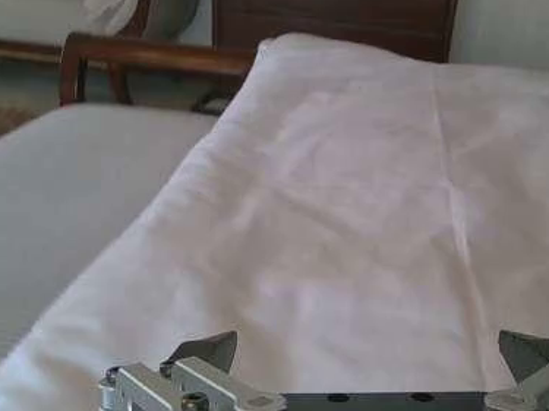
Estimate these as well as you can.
Q1. The surface at (267,284) or the surface at (92,234): which one is farther away from the camera?
A) the surface at (267,284)
B) the surface at (92,234)
A1. B

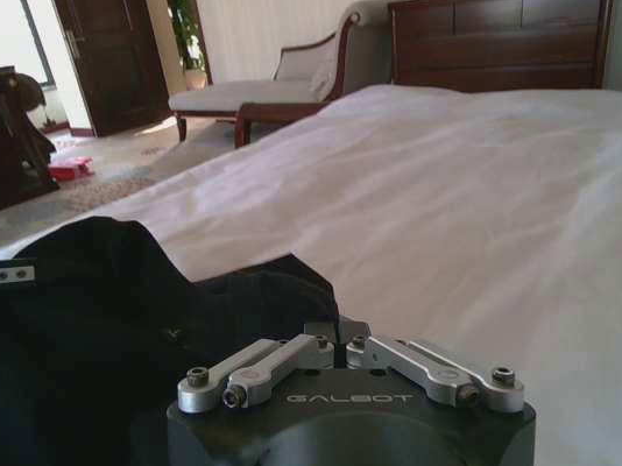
Q2. The surface at (188,34) or the surface at (502,48): which one is farther away from the camera?
A) the surface at (188,34)
B) the surface at (502,48)
A2. A

